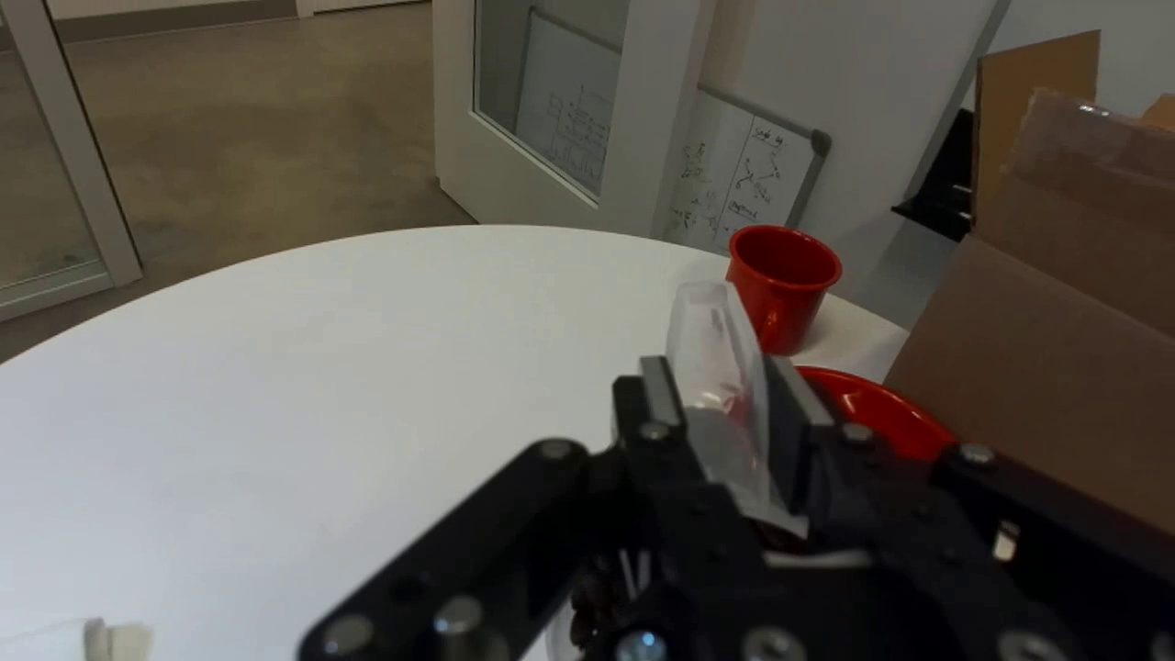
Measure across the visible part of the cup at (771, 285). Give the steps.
Physical size ~ 7.5 cm
Edges: (730, 262), (816, 310)
Apparent size = sqrt((816 - 730)**2 + (310 - 262)**2) = 98 px
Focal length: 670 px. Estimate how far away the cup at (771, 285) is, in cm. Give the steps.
Distance from the camera = focal length * physical size / apparent size = 670 * 7.5 / 98 = 51.3 cm
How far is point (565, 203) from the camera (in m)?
1.604
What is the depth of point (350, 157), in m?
2.244
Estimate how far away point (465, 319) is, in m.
0.571
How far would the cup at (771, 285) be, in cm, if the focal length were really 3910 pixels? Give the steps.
Distance from the camera = focal length * physical size / apparent size = 3910 * 7.5 / 98 = 299.2 cm
